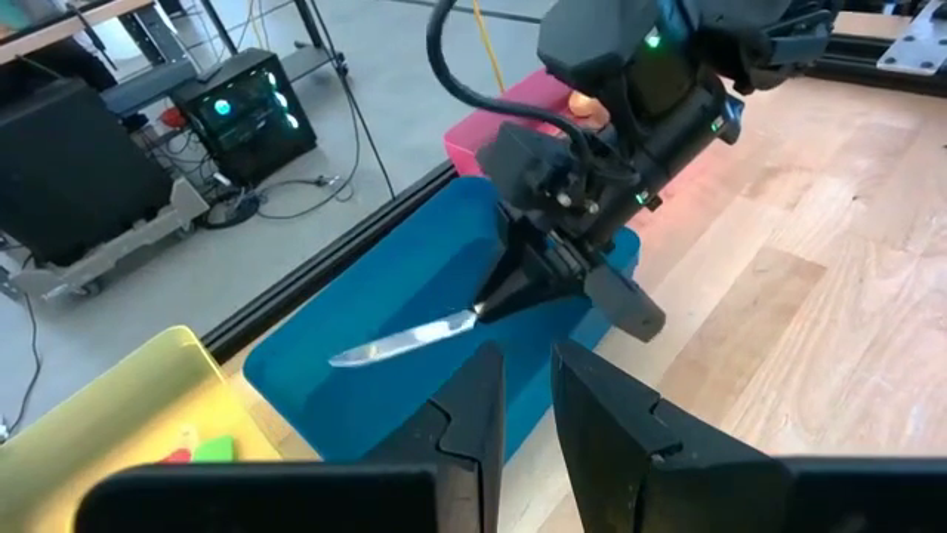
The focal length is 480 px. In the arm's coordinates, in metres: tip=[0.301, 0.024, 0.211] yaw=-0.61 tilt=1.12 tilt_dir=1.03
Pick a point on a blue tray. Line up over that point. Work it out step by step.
Blue tray: at (412, 282)
Spot straight below the gripper: below the picture
Gap right in the picture ~ -0.101 m
Gap up in the picture ~ 0.231 m
Picture right, in the arm's axes = (cos(yaw), sin(yaw)) = (cos(-0.61), sin(-0.61)) = (0.820, -0.573)
Picture up, in the arm's axes = (-sin(yaw), cos(yaw)) = (0.573, 0.820)
Move = gap right * picture right + gap up * picture up = -0.101 * (0.820, -0.573) + 0.231 * (0.573, 0.820) = (0.050, 0.247) m
Target = tip + move = (0.301, 0.024) + (0.050, 0.247) = (0.351, 0.271) m
Length of the move = sqrt(0.050**2 + 0.247**2) = 0.252 m
Already lined up (within 0.02 m)? 0.252 >= 0.02, so no
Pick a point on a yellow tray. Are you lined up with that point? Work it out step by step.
Yellow tray: at (163, 400)
Spot straight below the gripper: below the picture
Gap right in the picture ~ -0.315 m
Gap up in the picture ~ 0.141 m
Picture right, in the arm's axes = (cos(yaw), sin(yaw)) = (cos(-0.61), sin(-0.61)) = (0.820, -0.573)
Picture up, in the arm's axes = (-sin(yaw), cos(yaw)) = (0.573, 0.820)
Move = gap right * picture right + gap up * picture up = -0.315 * (0.820, -0.573) + 0.141 * (0.573, 0.820) = (-0.178, 0.296) m
Target = tip + move = (0.301, 0.024) + (-0.178, 0.296) = (0.123, 0.320) m
Length of the move = sqrt((-0.178)**2 + 0.296**2) = 0.345 m
Lined up (within 0.02 m)? 0.345 >= 0.02, so no
